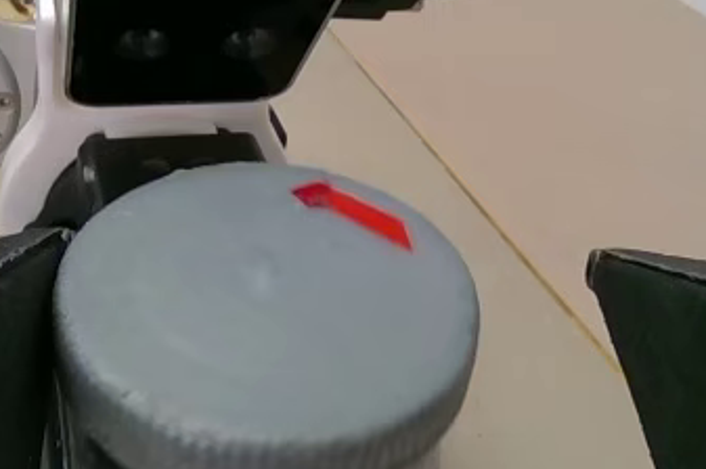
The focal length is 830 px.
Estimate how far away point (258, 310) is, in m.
0.086
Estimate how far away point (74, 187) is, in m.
0.158
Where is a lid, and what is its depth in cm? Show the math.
Location: (267, 323)
Edges: (57, 333), (476, 333)
Apparent span = 476 - 57 = 419 px
Real span ≈ 4.4 cm
Distance = focal length · real span / apparent span = 830 · 4.4 / 419 = 8.7 cm
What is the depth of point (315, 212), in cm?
10.3
